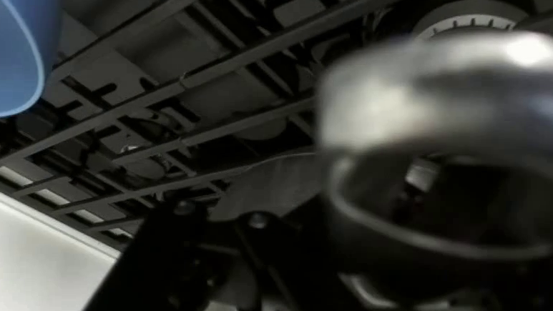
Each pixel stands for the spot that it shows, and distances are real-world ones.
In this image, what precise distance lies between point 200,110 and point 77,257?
0.463m

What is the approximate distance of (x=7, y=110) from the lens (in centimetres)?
27.7

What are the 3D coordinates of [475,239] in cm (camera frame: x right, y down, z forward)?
(4.4, 1.8, 11.7)

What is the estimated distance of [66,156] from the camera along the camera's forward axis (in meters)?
0.517

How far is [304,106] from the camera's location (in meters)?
0.338

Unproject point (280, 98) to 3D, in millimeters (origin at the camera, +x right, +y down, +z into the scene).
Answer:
(2, -38, 346)

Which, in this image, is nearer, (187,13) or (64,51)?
(187,13)

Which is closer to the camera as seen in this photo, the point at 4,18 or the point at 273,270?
the point at 273,270

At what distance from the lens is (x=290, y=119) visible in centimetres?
36.5

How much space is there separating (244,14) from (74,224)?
0.499 metres

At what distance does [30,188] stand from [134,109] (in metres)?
0.290

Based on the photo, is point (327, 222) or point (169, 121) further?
point (169, 121)

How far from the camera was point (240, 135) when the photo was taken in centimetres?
40.7

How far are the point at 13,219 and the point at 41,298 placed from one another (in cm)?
11.3

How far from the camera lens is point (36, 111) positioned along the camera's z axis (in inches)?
17.59

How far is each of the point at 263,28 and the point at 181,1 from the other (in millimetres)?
51

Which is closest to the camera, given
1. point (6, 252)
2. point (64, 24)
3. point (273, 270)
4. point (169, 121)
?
point (273, 270)

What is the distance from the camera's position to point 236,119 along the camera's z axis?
0.374m

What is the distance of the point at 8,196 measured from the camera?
2.144 ft

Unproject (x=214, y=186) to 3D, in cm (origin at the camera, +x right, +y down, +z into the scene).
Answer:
(-5.8, 2.8, 48.6)

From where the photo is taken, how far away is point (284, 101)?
0.346 meters

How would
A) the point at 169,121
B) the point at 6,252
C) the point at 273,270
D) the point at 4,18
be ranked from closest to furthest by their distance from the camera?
the point at 273,270
the point at 4,18
the point at 169,121
the point at 6,252

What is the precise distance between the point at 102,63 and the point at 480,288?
0.324 m
